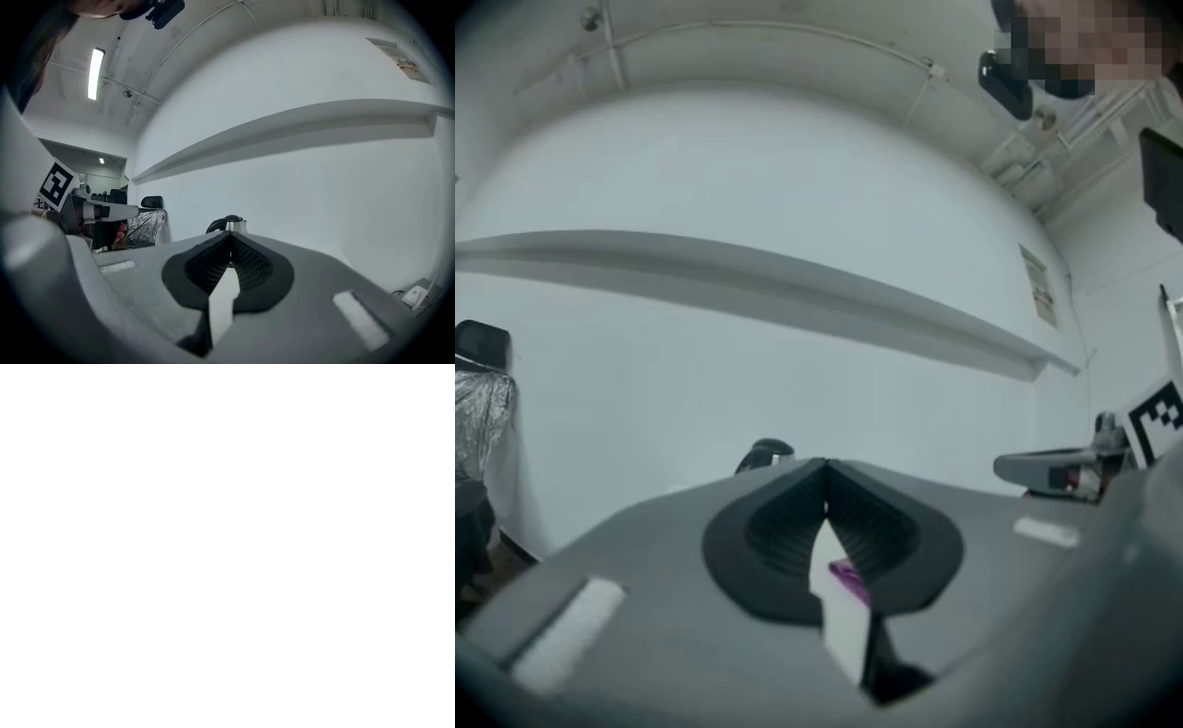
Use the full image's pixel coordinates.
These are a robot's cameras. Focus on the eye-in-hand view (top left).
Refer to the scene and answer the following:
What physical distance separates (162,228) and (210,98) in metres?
1.428

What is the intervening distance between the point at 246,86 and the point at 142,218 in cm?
163.2

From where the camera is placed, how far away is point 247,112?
481mm

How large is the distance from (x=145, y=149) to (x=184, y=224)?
1563mm

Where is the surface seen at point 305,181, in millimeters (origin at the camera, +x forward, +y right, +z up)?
(437, 354, -17)

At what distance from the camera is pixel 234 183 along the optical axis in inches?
25.88

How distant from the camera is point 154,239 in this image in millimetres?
882

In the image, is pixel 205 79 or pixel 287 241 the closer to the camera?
pixel 287 241

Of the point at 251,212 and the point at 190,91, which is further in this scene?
the point at 190,91

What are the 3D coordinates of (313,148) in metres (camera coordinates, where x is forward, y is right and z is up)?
(0.428, 0.403, 0.143)

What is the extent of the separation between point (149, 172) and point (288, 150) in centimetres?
189.5

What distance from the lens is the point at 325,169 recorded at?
0.388 metres

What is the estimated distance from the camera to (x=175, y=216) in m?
1.027

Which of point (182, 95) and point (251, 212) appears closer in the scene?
point (251, 212)

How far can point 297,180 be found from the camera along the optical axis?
18.10 inches

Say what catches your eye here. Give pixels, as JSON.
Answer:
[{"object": "ceiling lamp", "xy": [96, 73]}]

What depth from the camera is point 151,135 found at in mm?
1490

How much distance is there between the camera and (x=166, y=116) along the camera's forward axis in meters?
1.211
